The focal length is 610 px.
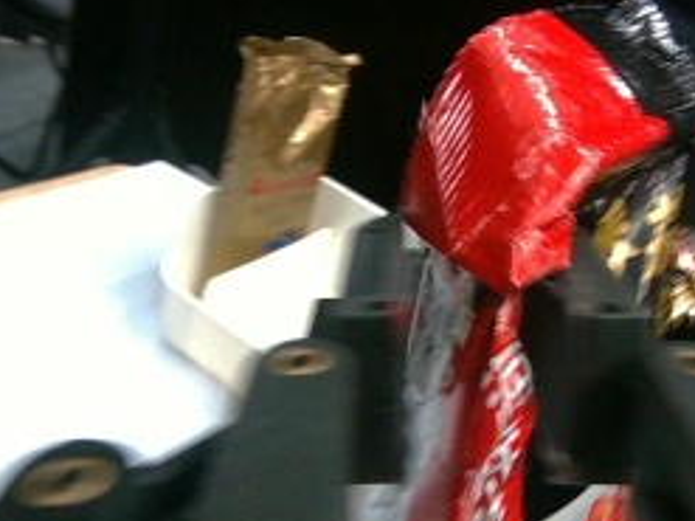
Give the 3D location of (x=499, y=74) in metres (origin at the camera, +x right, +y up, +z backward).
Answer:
(0.024, 0.029, -0.093)

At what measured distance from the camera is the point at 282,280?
16.46 inches

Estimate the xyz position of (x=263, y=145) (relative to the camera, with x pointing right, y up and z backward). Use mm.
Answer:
(-49, 69, -367)

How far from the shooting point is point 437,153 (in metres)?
0.10

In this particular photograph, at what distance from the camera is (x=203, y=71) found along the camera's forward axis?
1.30m

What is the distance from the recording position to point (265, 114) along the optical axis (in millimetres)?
361

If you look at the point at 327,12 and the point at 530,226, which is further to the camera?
the point at 327,12

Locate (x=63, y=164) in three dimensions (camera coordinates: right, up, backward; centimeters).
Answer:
(-65.9, 22.5, -148.3)

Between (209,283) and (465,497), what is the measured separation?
31.7cm

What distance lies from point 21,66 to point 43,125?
0.45 metres

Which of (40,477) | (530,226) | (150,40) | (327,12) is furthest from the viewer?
(150,40)

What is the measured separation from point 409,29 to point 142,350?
2.531 ft

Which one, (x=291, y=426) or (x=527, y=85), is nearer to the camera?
(x=291, y=426)

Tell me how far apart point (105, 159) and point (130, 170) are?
984mm

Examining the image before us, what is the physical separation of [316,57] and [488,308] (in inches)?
12.60

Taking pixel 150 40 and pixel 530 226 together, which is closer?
pixel 530 226

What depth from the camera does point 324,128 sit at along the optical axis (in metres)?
0.40

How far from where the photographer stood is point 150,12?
1.27 metres

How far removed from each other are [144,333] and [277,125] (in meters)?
0.15

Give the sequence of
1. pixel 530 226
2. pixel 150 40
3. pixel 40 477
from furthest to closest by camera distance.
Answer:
pixel 150 40, pixel 530 226, pixel 40 477

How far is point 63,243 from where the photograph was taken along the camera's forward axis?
1.471ft

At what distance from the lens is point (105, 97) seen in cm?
140.0

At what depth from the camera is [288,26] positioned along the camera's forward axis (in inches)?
44.58
